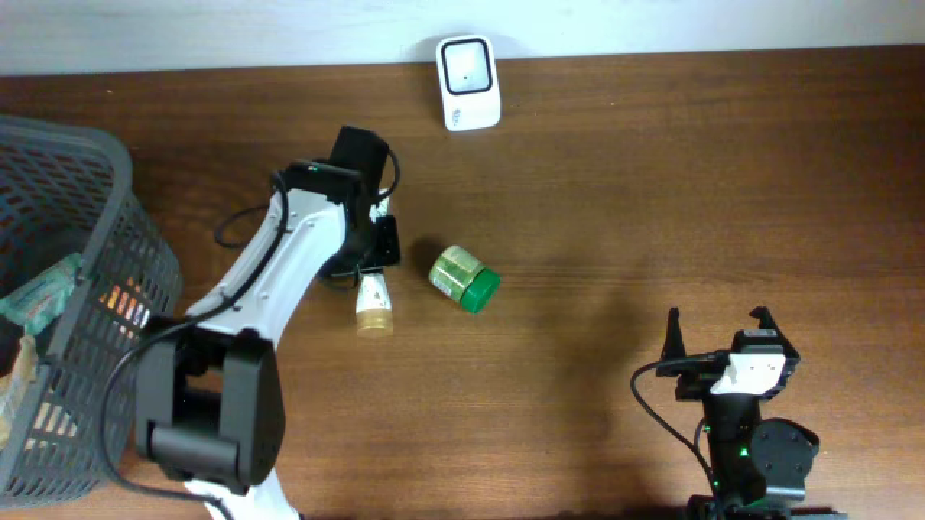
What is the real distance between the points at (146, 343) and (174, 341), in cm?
1.9
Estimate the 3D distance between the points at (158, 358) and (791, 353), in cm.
61.7
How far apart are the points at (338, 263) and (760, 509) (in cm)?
51.9
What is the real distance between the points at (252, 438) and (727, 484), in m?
0.472
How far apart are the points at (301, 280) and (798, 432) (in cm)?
46.9
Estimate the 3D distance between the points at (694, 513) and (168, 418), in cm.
53.8
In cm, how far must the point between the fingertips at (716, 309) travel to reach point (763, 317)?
5.1
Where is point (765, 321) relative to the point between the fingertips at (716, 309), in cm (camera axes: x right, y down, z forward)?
4.5, 1.1, -2.7
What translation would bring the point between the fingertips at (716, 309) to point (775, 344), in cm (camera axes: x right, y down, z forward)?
4.6, 3.4, -5.0
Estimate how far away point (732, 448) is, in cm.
64.7
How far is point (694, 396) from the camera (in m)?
0.742
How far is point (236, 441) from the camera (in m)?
0.461
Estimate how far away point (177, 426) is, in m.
0.474
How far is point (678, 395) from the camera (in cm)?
74.2
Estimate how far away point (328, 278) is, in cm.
78.6
